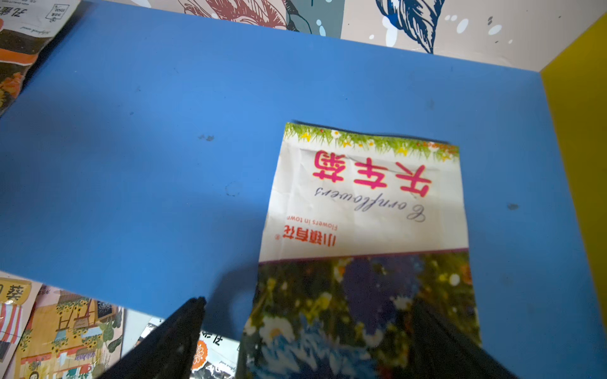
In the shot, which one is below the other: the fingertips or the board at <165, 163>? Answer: The fingertips appear below the board at <165, 163> in the shot.
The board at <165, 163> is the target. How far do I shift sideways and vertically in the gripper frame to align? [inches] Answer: To center the board at <165, 163> on the tool axis, the gripper moves 3.4 in to the left and 1.7 in up.
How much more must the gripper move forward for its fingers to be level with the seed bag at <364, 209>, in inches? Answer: Looks like 1.4 in.
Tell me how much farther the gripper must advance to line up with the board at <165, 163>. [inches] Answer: 2.3 in in the pointing direction.
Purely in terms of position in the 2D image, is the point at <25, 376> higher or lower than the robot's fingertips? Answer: The point at <25, 376> is lower in the 2D image.
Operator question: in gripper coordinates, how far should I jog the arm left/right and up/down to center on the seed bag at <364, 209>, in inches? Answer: The in-plane displacement from the gripper axis to the seed bag at <364, 209> amounts to 1.2 in to the right and 1.1 in up.
